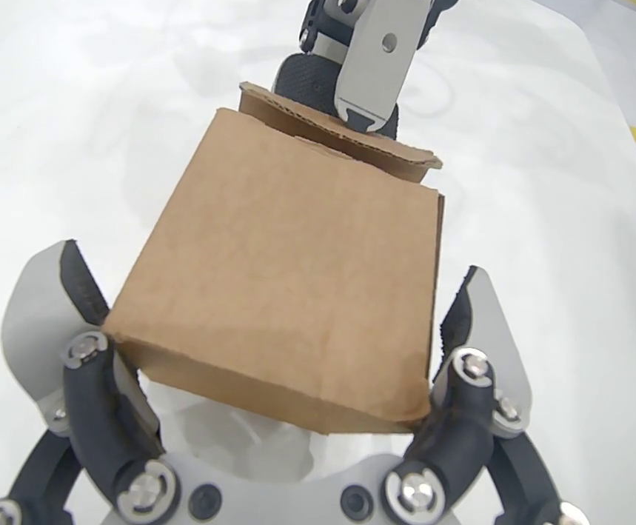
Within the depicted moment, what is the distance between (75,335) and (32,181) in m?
0.139

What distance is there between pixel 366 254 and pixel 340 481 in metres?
0.060

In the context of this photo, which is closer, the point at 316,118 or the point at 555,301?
the point at 316,118

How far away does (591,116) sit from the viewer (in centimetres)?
35.6

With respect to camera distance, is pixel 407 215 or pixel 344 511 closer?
pixel 344 511

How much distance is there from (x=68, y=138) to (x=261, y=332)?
7.03 inches

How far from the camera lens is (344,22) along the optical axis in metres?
0.157

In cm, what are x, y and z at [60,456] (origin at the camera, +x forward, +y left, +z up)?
(7.2, 5.6, -4.3)

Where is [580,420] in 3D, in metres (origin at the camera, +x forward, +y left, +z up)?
(0.200, -0.143, -0.086)

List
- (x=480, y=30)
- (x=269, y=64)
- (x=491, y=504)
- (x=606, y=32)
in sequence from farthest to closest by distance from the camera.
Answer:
(x=606, y=32)
(x=480, y=30)
(x=269, y=64)
(x=491, y=504)

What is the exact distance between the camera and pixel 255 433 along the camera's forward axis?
0.486 ft

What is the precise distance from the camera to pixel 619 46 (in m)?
1.906

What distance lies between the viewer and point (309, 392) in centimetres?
8.2

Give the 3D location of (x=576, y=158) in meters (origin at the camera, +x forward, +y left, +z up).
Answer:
(0.314, -0.224, 0.090)

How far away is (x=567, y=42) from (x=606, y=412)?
0.429 m

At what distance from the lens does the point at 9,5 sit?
8.20 inches

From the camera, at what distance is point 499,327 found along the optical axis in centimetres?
10.2

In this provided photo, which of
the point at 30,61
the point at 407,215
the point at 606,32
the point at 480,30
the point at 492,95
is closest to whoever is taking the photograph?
the point at 407,215

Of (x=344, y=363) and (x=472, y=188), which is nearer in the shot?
(x=344, y=363)

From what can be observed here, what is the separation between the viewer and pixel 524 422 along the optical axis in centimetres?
8.2

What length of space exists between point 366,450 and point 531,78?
38.1 cm

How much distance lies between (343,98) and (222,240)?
70 millimetres

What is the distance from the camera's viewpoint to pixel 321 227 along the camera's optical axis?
10.4 centimetres
